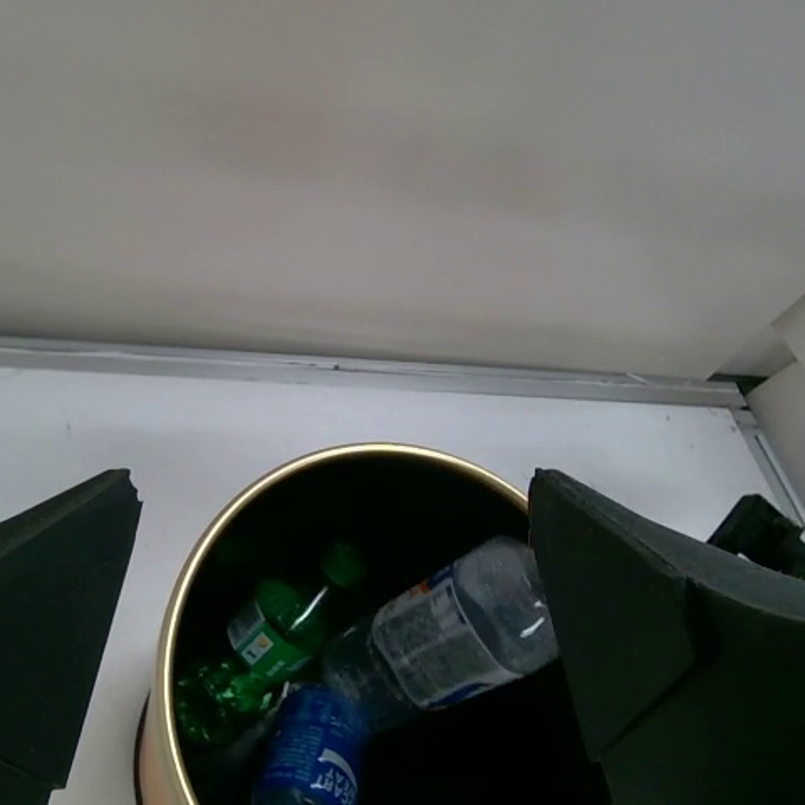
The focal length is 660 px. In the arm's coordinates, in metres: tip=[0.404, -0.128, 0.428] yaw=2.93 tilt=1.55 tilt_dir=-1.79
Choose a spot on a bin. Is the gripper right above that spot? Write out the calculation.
Bin: at (173, 653)
Spot straight below the gripper: (184, 777)
Gap right in the picture ≈ -0.026 m
Gap up in the picture ≈ 0.006 m
Picture right, in the arm's axes = (cos(yaw), sin(yaw)) = (cos(2.93), sin(2.93)) = (-0.978, 0.210)
Picture up, in the arm's axes = (-sin(yaw), cos(yaw)) = (-0.210, -0.978)
Move = gap right · picture right + gap up · picture up = -0.026 · (-0.978, 0.210) + 0.006 · (-0.210, -0.978) = (0.024, -0.011) m
Target = tip + move = (0.404, -0.128) + (0.024, -0.011) = (0.428, -0.139) m
Distance to move = √(0.024² + (-0.011)²) = 0.026 m
Lined up (within 0.02 m)? 0.026 ≥ 0.02, so no
